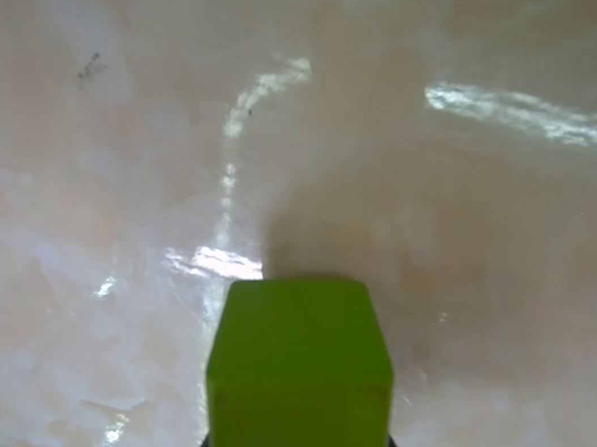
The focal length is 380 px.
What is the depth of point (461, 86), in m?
0.076
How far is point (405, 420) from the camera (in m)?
0.110
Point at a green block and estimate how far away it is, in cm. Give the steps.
Pixel: (299, 368)
Edge pixels: (210, 426), (387, 426)
Apparent size = 387 - 210 = 177 px
Real size ≈ 3.0 cm
Distance from the camera = focal length · real size / apparent size = 380 · 3.0 / 177 = 6.4 cm
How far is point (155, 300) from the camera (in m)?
0.110
